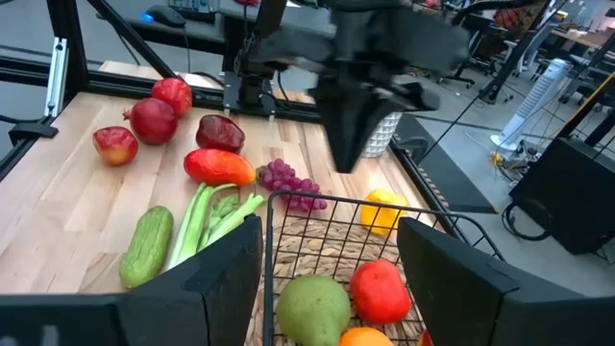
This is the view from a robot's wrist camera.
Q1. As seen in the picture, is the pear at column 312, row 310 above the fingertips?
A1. No

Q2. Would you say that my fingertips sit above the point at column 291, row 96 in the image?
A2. No

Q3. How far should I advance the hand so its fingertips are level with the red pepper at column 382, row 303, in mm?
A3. 187 mm

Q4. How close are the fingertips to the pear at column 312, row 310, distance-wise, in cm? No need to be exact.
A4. 23 cm

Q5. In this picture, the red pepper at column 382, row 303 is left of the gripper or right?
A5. Right

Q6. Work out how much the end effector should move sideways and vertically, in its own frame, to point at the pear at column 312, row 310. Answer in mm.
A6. Left by 3 mm; down by 181 mm

